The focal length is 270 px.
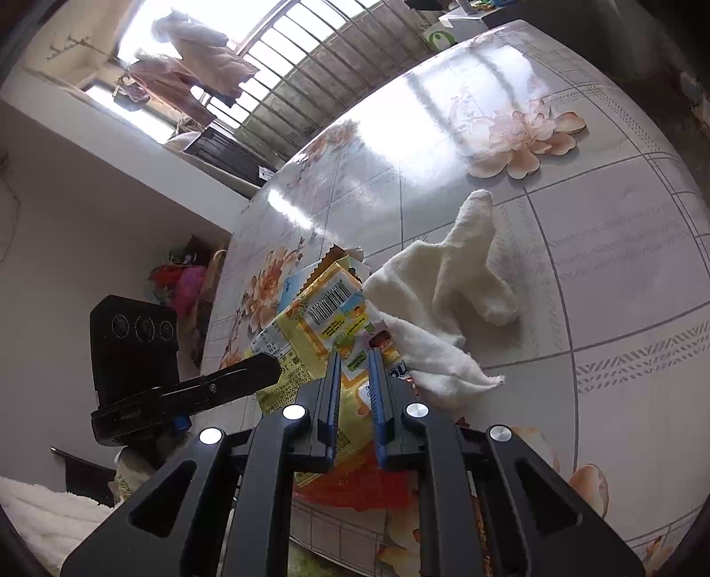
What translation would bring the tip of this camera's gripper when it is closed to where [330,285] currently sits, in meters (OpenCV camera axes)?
(-0.014, -0.041, 0.017)

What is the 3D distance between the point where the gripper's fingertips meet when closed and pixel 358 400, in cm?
1.7

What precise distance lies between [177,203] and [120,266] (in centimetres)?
62.0

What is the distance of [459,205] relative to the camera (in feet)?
0.556

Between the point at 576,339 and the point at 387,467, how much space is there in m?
0.099

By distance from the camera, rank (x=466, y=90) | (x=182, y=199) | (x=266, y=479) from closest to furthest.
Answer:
(x=266, y=479)
(x=466, y=90)
(x=182, y=199)

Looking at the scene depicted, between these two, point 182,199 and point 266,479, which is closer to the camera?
point 266,479

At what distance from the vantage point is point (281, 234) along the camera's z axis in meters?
0.364

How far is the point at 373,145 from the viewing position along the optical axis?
285 millimetres

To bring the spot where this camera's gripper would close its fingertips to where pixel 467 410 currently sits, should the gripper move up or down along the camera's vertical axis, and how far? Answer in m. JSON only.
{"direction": "down", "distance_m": 0.021}

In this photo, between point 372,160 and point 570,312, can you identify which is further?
point 372,160

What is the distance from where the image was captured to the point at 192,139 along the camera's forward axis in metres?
1.646

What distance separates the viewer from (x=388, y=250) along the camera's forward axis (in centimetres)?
20.2

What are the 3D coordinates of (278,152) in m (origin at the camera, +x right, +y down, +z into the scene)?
(-0.734, -1.378, 2.350)

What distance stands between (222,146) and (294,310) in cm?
187.0

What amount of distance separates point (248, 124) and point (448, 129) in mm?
2547

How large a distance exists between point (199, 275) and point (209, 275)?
79mm

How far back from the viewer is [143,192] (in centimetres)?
96.0

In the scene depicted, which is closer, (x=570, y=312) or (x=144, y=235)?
(x=570, y=312)

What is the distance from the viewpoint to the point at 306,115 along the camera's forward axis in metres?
2.020

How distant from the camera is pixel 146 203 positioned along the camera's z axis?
101.1 centimetres

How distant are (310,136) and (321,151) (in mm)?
2231

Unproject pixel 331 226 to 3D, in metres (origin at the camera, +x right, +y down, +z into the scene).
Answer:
(-0.023, -0.069, 0.275)

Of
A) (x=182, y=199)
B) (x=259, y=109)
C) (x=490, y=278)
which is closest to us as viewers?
(x=490, y=278)

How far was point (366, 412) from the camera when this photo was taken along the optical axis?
0.112 metres

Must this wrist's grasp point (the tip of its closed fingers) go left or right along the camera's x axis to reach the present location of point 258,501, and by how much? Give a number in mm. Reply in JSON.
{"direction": "left", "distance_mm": 23}

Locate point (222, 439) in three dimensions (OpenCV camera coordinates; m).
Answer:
(-0.039, 0.044, 0.066)
